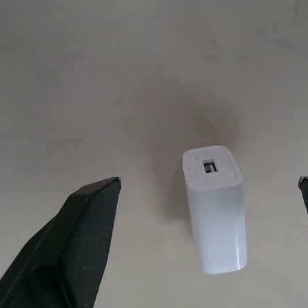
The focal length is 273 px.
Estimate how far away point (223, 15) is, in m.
0.10
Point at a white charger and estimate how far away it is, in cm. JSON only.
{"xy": [216, 219], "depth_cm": 10.9}
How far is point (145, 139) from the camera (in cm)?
12.7
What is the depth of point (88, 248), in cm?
7.1
